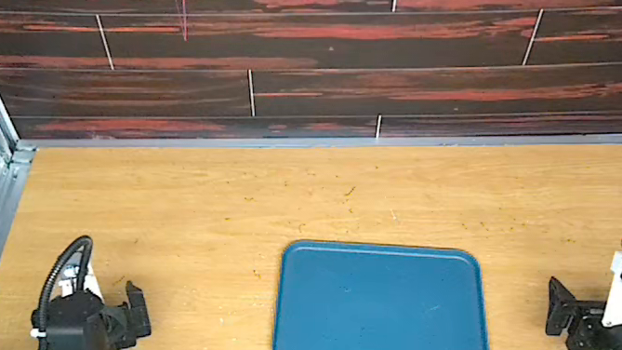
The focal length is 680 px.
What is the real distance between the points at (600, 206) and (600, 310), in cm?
36.5
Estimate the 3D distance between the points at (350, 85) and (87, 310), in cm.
60.3
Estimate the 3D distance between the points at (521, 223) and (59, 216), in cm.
75.6
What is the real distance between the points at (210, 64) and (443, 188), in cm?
44.5
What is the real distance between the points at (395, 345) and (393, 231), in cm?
21.2
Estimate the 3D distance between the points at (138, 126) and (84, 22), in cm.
22.1
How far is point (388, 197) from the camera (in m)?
1.149
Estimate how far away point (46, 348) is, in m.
0.728
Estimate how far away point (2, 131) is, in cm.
120.9
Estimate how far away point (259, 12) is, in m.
1.033
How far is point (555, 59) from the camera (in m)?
1.110
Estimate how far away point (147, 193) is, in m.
1.164
